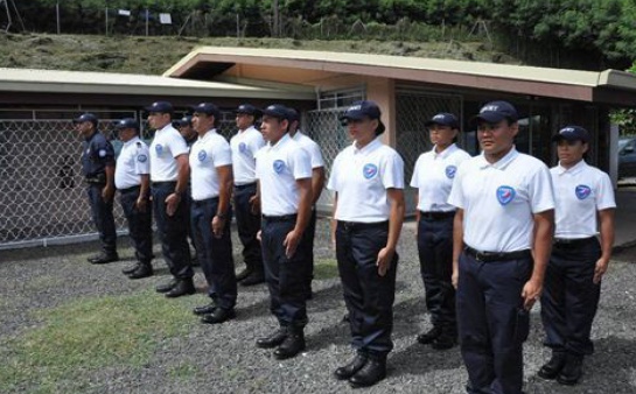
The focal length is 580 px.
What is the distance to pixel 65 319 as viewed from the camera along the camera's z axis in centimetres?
496

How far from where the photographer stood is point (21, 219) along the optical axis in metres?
8.86

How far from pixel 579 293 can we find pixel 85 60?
2489cm

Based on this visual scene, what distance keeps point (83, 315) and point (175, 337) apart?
1151 mm

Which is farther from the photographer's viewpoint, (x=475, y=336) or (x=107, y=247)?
(x=107, y=247)

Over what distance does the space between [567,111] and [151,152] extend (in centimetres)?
1058

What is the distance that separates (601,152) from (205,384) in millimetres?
12883

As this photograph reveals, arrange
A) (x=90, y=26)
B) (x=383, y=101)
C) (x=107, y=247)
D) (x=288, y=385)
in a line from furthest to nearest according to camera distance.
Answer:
1. (x=90, y=26)
2. (x=383, y=101)
3. (x=107, y=247)
4. (x=288, y=385)

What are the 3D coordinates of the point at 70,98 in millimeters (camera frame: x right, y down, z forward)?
(-3578, -1426, 8366)

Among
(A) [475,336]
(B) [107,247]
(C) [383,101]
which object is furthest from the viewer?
(C) [383,101]

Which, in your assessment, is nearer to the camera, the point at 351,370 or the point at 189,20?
the point at 351,370

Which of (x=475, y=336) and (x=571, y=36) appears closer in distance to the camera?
(x=475, y=336)

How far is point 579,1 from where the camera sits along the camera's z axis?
3393 centimetres

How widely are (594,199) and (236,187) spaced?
3.58 m

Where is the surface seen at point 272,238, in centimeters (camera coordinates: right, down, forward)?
(-32, 29, 404)

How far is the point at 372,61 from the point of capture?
26.4 feet

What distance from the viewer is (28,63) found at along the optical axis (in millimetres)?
22727

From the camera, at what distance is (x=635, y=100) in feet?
22.3

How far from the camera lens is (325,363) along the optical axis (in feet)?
12.8

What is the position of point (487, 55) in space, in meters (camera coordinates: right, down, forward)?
(9.91, -8.30, 33.59)

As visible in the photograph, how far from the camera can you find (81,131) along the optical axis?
22.8 ft

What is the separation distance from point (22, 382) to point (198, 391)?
1171mm

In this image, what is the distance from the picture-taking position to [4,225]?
8718mm
